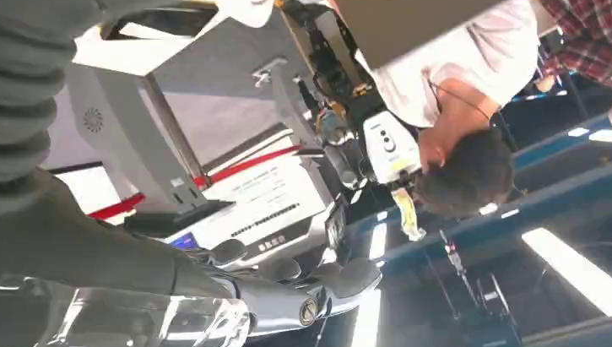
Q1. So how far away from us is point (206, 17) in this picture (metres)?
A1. 0.53 metres

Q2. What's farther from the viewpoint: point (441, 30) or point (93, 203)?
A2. Point (93, 203)

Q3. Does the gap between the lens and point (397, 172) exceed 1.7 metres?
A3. Yes

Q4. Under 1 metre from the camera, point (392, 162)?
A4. No

